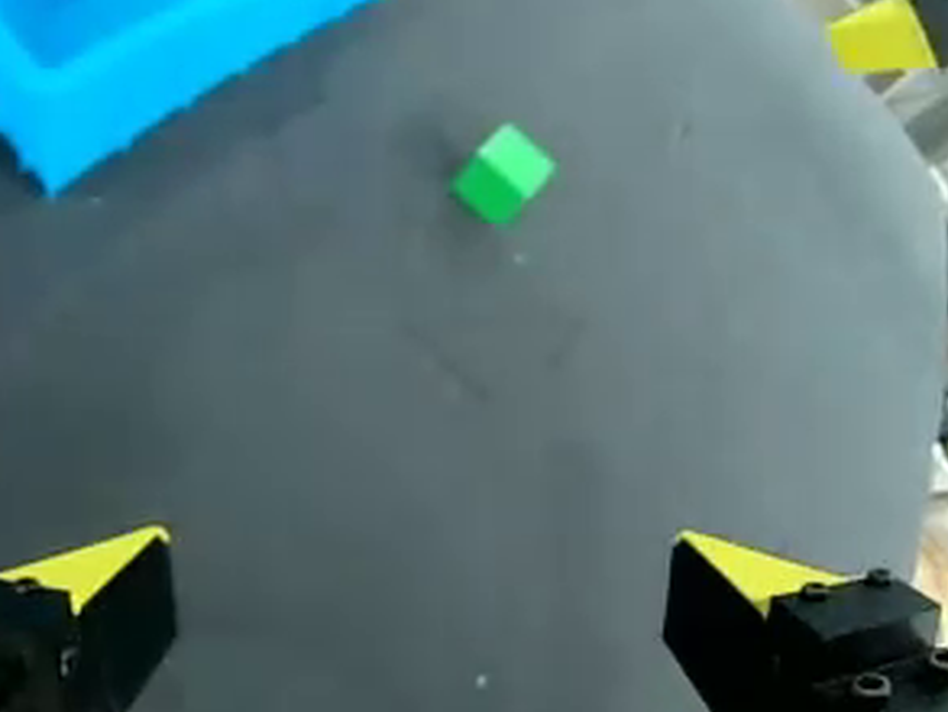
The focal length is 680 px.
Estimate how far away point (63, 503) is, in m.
0.192
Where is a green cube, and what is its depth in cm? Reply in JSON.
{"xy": [509, 169], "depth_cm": 29.8}
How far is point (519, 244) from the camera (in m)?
0.321
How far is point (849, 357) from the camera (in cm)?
41.6
